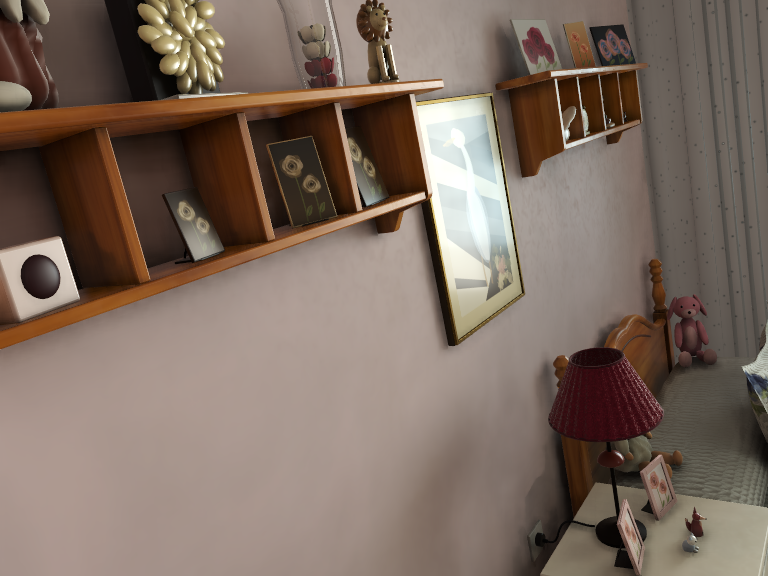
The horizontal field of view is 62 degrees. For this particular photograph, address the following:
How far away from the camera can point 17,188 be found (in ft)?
2.348

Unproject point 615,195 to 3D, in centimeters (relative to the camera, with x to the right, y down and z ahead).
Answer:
(87.4, -34.9, 242.8)

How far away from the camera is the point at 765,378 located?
1.793 m

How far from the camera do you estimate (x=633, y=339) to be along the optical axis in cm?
233.6

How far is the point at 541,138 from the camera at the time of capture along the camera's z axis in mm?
1705

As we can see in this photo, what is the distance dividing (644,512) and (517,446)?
35.8 cm

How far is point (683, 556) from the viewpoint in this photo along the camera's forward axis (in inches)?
57.87

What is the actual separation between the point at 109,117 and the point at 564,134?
4.263 ft

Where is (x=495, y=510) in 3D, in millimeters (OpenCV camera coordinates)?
(274, 547, 1580)

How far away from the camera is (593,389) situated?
4.712ft

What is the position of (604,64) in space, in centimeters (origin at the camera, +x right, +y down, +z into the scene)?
(74.6, -75.7, 217.8)

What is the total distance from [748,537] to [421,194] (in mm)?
1128

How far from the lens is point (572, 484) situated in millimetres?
1888

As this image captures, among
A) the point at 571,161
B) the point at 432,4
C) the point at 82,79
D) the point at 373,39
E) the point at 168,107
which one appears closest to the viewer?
the point at 168,107

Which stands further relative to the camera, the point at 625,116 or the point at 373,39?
the point at 625,116

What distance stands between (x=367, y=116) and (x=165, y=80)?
46.2cm

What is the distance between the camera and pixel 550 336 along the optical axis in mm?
1889

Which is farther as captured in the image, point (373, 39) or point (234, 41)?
point (373, 39)

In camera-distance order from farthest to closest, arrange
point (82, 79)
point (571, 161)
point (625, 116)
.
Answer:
point (625, 116)
point (571, 161)
point (82, 79)

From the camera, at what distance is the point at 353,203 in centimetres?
100.0

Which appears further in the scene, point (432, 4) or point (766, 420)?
point (766, 420)

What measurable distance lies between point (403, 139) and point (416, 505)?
2.387 ft

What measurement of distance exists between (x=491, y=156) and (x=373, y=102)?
52.4 cm
